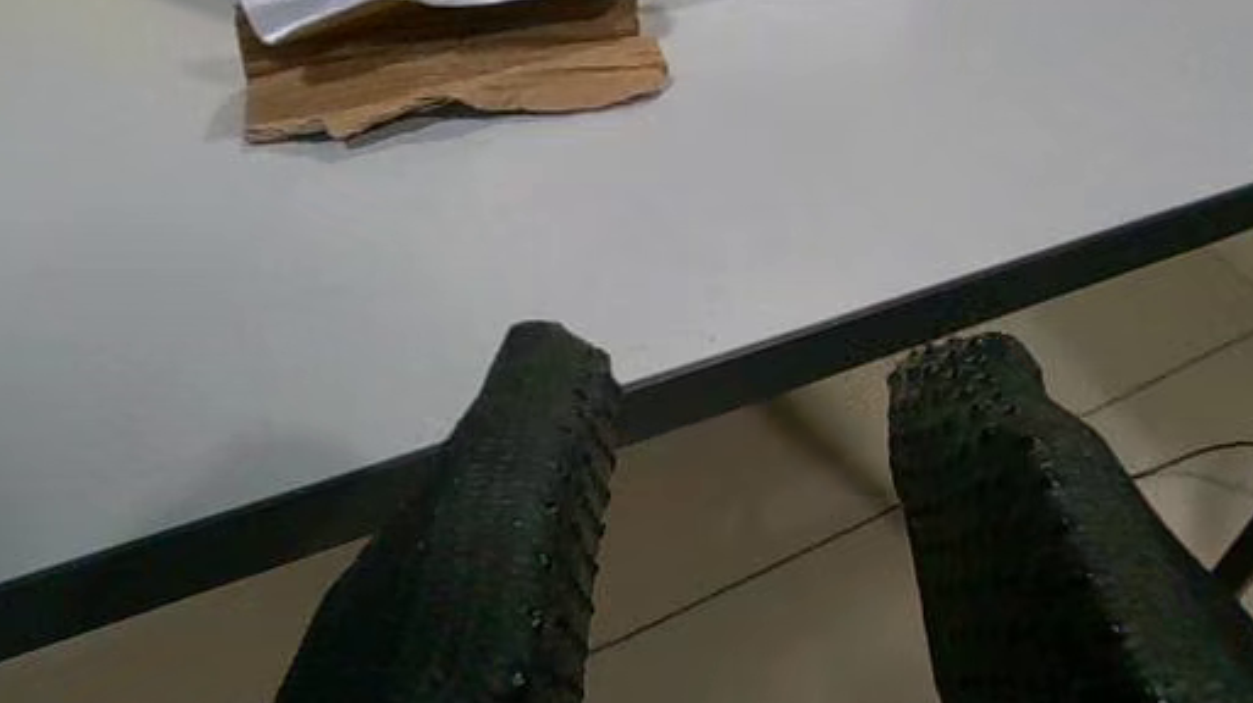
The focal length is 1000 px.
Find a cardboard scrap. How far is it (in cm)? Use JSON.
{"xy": [555, 54], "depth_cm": 23.4}
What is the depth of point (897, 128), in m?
0.236
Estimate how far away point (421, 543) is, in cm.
6.6
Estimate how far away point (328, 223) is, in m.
0.195
